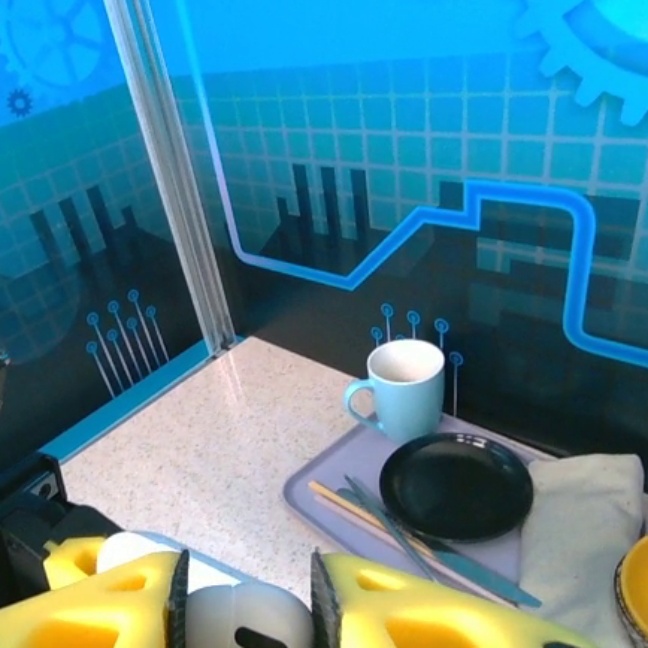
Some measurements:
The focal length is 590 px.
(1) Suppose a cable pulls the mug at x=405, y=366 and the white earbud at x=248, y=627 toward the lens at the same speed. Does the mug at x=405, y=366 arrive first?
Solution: No
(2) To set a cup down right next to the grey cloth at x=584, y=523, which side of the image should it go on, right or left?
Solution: Right
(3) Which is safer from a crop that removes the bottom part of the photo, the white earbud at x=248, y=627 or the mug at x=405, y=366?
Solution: The mug
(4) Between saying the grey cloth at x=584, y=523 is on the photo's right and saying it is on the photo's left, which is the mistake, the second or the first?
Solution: The second
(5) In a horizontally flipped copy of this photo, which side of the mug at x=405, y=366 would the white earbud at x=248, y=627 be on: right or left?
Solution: Right
